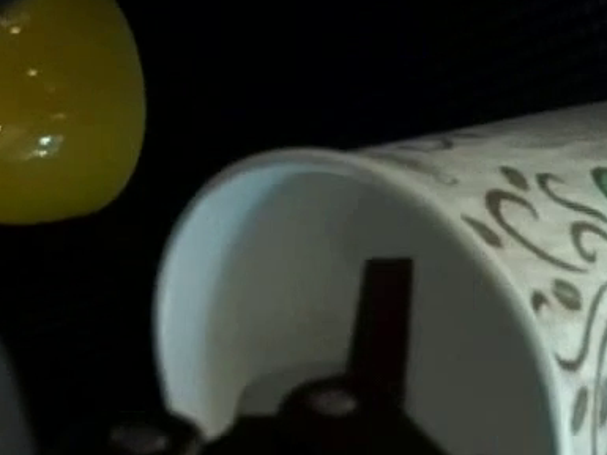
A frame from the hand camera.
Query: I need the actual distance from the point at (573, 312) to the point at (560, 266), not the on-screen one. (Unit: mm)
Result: The distance separating the point at (573, 312) and the point at (560, 266) is roughly 8 mm.
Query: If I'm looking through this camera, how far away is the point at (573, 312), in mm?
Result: The point at (573, 312) lies at roughly 178 mm from the camera.
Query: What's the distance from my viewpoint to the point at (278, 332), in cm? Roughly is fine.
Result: From the viewpoint of this photo, the point at (278, 332) is 22 cm away.
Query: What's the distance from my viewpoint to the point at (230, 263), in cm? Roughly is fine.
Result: The estimated depth of the point at (230, 263) from the camera is 21 cm.
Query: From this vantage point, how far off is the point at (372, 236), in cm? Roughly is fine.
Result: The point at (372, 236) lies at roughly 20 cm from the camera.
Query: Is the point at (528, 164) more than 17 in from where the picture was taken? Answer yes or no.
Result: No.
